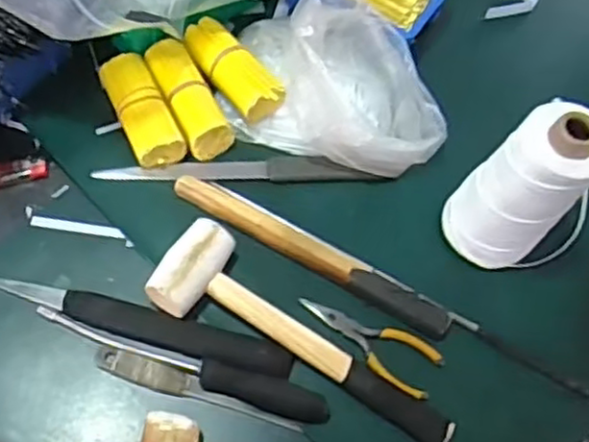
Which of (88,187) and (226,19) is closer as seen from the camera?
(88,187)

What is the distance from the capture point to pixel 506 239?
642 millimetres

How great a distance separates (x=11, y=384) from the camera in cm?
54.9

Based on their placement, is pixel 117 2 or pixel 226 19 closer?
pixel 117 2

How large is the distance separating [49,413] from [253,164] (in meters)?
0.29

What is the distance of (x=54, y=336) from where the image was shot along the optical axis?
57.3 cm

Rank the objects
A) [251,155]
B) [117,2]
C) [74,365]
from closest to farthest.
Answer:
[74,365] → [117,2] → [251,155]

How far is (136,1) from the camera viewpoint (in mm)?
634

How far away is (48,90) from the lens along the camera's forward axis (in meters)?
0.68

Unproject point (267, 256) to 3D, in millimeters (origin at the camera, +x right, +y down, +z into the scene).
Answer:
(-25, 31, 631)

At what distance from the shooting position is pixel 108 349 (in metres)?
0.58

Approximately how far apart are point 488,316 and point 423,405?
0.377ft

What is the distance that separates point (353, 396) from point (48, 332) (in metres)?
0.26

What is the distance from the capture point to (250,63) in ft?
2.16

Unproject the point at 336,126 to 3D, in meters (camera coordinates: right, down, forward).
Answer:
(0.036, -0.085, 0.640)

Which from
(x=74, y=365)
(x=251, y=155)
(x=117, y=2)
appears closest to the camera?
(x=74, y=365)

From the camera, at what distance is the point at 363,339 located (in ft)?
1.99

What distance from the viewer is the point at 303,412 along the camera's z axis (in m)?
0.58

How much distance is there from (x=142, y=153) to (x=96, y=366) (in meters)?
0.20

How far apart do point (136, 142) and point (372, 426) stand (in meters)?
0.32

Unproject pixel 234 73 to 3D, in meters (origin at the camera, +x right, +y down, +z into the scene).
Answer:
(-0.057, -0.140, 0.665)

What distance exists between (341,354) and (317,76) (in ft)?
0.82

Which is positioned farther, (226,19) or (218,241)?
(226,19)
